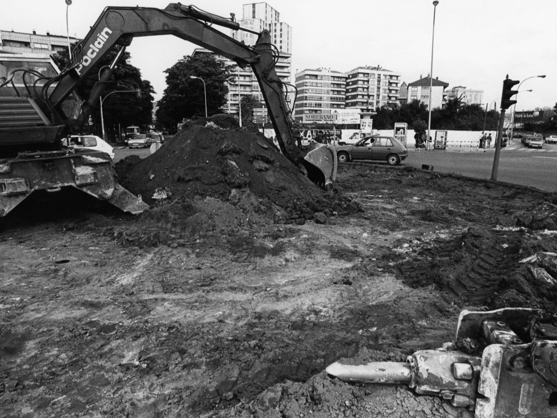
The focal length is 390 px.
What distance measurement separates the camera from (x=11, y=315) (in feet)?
13.8

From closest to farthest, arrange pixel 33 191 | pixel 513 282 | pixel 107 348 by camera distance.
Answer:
pixel 107 348
pixel 513 282
pixel 33 191

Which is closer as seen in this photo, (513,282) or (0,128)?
(513,282)

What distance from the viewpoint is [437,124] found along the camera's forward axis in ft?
208

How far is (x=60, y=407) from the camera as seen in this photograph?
113 inches

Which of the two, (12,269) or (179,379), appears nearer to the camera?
(179,379)

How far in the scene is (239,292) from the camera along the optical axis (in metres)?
4.79

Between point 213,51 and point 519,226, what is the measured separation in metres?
7.61

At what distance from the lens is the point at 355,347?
3572 mm

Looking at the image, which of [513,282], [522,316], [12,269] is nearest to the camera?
[522,316]

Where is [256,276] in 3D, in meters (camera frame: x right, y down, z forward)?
(-0.30, 0.93, 5.30)

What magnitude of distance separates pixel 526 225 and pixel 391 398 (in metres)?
6.28

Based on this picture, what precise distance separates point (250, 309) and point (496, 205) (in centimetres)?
826

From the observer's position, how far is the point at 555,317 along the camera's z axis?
2.80m

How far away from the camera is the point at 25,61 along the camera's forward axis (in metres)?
8.11

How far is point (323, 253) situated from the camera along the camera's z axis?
6195 millimetres

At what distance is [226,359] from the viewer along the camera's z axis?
340 centimetres

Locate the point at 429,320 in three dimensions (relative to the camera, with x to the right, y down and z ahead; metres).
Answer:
(1.62, 1.20, 4.13)

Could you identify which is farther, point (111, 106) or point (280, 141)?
point (111, 106)

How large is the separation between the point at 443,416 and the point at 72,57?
8842 millimetres

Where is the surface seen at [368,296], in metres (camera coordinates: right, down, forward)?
(1.10, 1.06, 4.71)

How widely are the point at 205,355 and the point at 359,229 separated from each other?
476 centimetres

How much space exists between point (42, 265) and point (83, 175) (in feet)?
6.64
